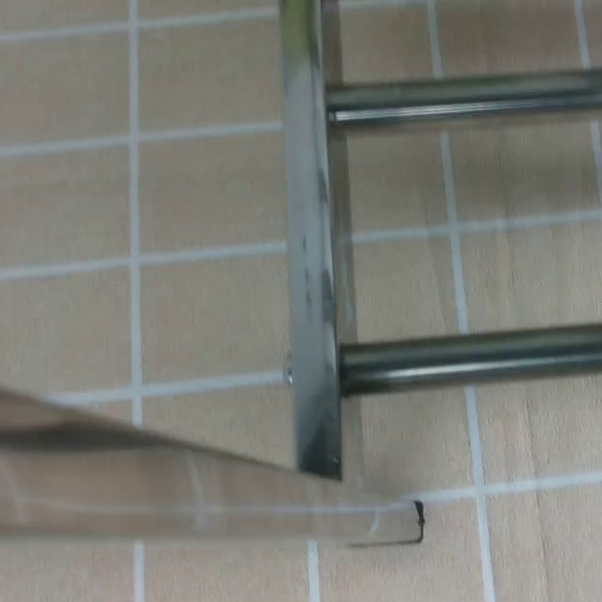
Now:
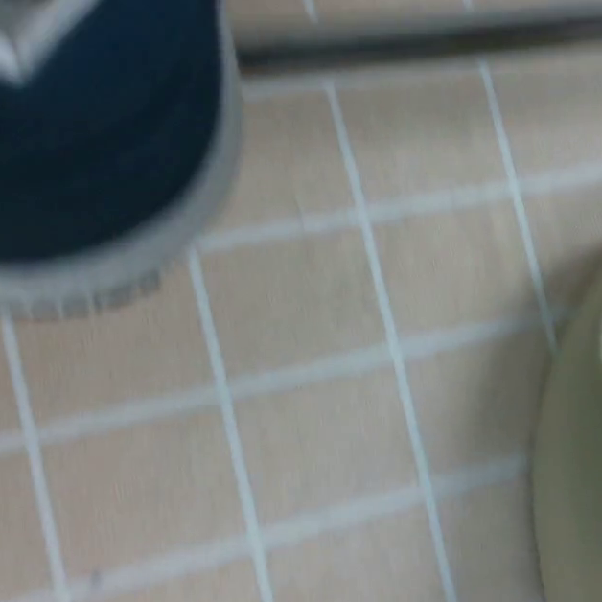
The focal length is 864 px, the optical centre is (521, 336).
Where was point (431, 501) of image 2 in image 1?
out of view
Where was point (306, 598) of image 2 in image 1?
out of view
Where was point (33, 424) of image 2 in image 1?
out of view
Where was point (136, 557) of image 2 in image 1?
out of view
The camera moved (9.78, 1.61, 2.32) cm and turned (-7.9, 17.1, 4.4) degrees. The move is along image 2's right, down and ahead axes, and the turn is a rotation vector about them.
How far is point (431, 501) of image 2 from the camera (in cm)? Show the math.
In image 1: out of view, so can't triangulate
Depth ≈ 25.3 cm
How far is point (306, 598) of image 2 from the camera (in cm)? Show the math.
In image 1: out of view, so can't triangulate
Depth ≈ 24.0 cm
